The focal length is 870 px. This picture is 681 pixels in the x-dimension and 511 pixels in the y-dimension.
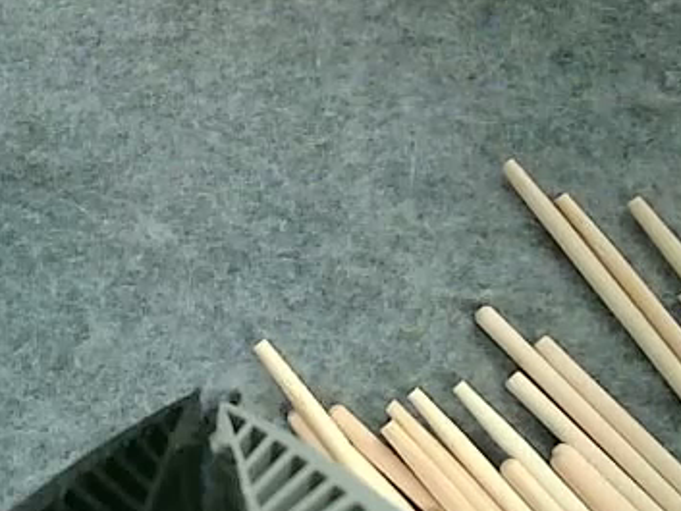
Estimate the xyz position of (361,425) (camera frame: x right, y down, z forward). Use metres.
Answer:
(0.005, 0.043, 0.219)

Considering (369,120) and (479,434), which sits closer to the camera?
(479,434)

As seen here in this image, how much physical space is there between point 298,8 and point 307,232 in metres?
0.07

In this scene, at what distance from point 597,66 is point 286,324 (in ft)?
0.40

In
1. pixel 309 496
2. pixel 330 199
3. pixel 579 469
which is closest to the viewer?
pixel 309 496

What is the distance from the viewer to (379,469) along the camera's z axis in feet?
0.70

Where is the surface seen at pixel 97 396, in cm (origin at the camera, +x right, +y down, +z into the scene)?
(-6.3, 3.6, 21.9)

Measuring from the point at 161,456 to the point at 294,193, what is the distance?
134mm

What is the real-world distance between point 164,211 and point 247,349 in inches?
1.79

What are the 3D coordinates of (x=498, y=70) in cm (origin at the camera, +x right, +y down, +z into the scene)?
(4.5, -5.4, 26.5)

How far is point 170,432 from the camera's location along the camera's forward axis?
4.84 inches

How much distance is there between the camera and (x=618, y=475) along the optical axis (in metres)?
0.22

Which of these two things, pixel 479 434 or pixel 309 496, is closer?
pixel 309 496

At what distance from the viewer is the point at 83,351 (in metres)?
0.22

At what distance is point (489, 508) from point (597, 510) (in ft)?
0.09

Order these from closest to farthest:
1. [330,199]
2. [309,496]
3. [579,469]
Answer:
1. [309,496]
2. [579,469]
3. [330,199]

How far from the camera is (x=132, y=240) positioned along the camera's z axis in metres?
0.23

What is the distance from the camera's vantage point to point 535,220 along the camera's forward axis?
0.25 metres

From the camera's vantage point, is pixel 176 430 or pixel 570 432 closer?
pixel 176 430

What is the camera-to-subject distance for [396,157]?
0.826ft

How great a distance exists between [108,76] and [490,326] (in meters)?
0.13

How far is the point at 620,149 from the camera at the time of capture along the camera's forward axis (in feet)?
0.85

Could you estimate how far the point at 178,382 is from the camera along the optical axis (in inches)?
8.76
